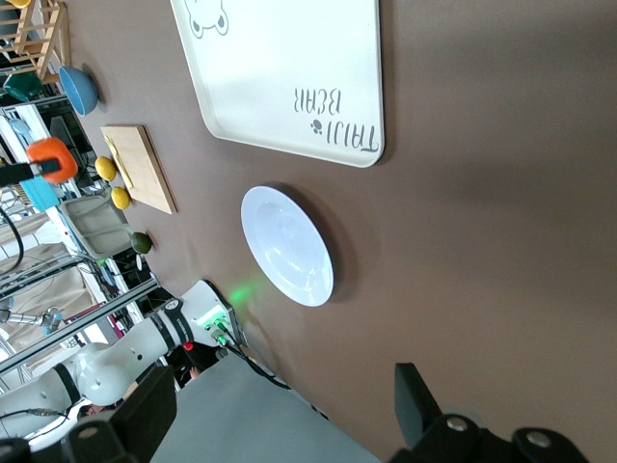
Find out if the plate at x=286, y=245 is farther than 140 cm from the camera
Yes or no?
no
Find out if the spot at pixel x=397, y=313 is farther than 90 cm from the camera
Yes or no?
no
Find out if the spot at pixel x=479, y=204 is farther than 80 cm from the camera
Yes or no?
no
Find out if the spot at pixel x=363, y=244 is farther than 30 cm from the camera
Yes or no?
yes
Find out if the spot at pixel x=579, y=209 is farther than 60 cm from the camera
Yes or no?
no
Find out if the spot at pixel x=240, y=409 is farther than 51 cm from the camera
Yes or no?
yes
